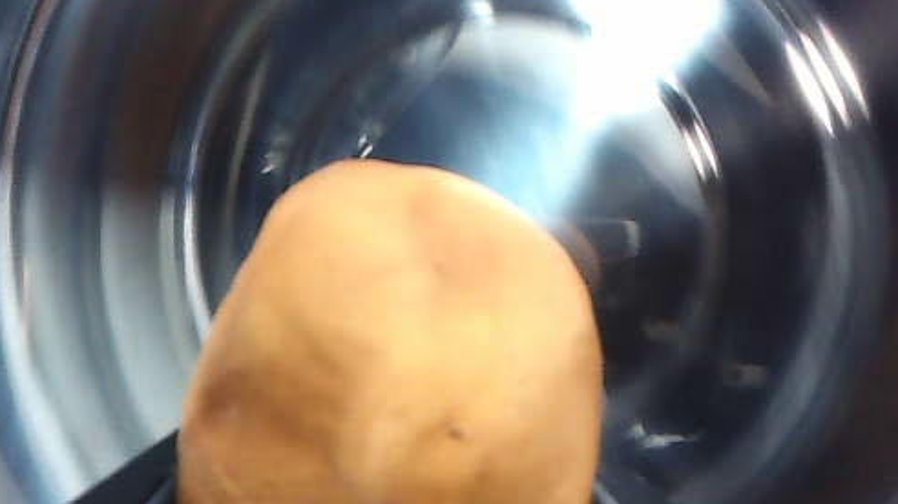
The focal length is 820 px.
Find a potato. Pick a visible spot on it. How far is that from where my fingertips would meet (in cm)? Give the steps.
Where the fingertips would meet: pixel (386, 443), depth ≈ 13.4 cm
Potato: pixel (391, 451), depth ≈ 8.4 cm
Forward = object depth - fingertip depth = 8.4 - 13.4 = -5.0 cm
Right of the fingertips ≈ 0.1 cm
Down from the fingertips ≈ -0.9 cm
Straight-line distance = sqrt(forward^2 + right^2 + down^2) = sqrt((-5.0)^2 + 0.1^2 + (-0.9)^2) = 5.1 cm
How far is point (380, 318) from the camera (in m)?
0.087
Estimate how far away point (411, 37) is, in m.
0.254
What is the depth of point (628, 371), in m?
0.246
